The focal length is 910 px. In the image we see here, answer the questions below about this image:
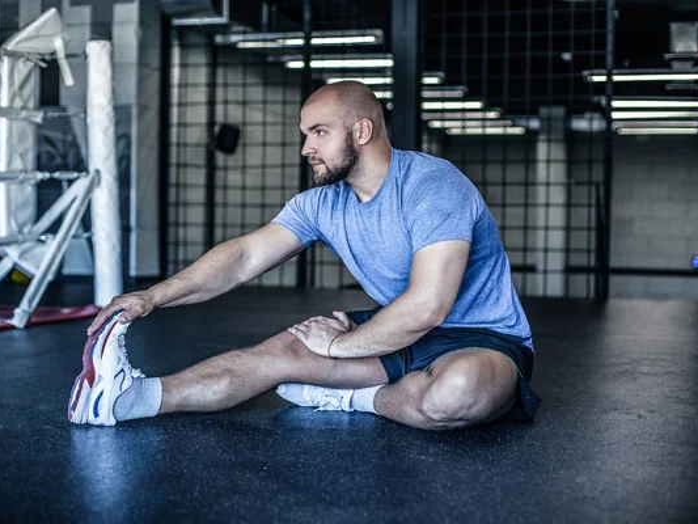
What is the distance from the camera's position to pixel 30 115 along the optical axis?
4.23 metres

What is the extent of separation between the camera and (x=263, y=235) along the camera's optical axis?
7.68 feet

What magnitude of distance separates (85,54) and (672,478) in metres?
3.94

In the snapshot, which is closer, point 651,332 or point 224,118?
point 651,332

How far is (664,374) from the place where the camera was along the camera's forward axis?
3104 millimetres

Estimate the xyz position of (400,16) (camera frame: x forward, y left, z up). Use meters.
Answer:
(6.68, -0.38, 1.80)

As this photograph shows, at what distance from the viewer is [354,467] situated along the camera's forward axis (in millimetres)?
1748

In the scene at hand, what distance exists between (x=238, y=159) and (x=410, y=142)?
3.65 meters

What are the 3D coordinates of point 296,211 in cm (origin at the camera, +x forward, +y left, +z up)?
(235, 14, 13)

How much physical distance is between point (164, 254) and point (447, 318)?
5856mm

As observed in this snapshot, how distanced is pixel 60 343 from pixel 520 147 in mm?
12335

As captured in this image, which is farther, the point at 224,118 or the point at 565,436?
the point at 224,118

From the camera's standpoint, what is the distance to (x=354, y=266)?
2291mm

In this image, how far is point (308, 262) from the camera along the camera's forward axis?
8.41 meters

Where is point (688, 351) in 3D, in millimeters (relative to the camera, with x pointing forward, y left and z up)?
(3778, -1410, -373)

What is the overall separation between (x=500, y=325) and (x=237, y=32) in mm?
6388

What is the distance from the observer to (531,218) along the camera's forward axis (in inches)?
564

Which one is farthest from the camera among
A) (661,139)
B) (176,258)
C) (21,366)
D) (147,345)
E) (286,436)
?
(661,139)

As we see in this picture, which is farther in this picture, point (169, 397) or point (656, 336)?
point (656, 336)

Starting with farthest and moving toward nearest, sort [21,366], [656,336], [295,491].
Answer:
1. [656,336]
2. [21,366]
3. [295,491]

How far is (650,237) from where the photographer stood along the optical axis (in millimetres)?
13777

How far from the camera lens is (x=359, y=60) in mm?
8141

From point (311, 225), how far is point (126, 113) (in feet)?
17.7
